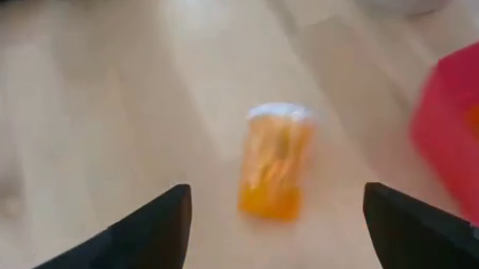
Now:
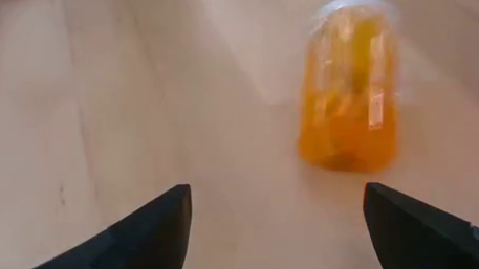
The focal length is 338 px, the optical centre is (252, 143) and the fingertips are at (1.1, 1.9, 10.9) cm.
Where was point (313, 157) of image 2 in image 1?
[250, 208]
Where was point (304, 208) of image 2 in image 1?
[243, 249]
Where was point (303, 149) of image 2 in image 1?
[243, 201]
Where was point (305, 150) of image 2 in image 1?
[244, 202]
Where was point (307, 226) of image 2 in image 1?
[245, 262]
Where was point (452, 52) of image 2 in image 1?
[357, 116]
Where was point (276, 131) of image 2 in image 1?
[226, 185]
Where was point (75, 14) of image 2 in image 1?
[66, 60]
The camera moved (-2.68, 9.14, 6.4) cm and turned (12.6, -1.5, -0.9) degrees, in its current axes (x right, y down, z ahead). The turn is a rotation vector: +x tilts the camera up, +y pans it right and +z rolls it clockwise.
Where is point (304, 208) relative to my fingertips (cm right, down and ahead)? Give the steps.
Same point in image 1: (243, 249)
Lens distortion: small
Corrected for the turn = (243, 249) rotated by (-12.6, 1.5, 0.9) degrees = (249, 338)
Disparity in y = 338 − 208 = 130 px
Pixels from centre = 338 − 143 = 195 px
Depth = (focal length × move down − pixels from centre × move ahead) / disparity = (338 × 9.14 − 195 × 6.4) / 130 = (3089.32 − 1248) / 130 = 1841.32 / 130 = 14.2 cm
Right of the camera = (x − centre x) × depth / focal length = (304 − 252) × 14.2 / 338 = 2.2 cm
Down from the camera = (y − centre y) × depth / focal length = (208 − 143) × 14.2 / 338 = 2.7 cm
From the fingertips = (right, down, depth) − fingertips = (2.2, 2.7, 14.2) − (1.1, 1.9, 10.9) = (1.1, 0.8, 3.3) cm
Between the fingers? no
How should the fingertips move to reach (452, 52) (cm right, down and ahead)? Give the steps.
Same point in image 1: (357, 116)
Lens distortion: small
Corrected for the turn = (357, 116) rotated by (-12.6, 1.5, 0.9) degrees = (367, 193)
Disparity in y = 193 − 52 = 141 px
Pixels from centre = 193 − 143 = 50 px
Depth = (focal length × move down − pixels from centre × move ahead) / disparity = (338 × 9.14 − 50 × 6.4) / 141 = (3089.32 − 320) / 141 = 2769.32 / 141 = 19.6 cm
Right of the camera = (x − centre x) × depth / focal length = (452 − 252) × 19.6 / 338 = 11.6 cm
Down from the camera = (y − centre y) × depth / focal length = (52 − 143) × 19.6 / 338 = -5.3 cm
From the fingertips = (right, down, depth) − fingertips = (11.6, -5.3, 19.6) − (1.1, 1.9, 10.9) = (10.5, -7.2, 8.7) cm
Between the fingers? no
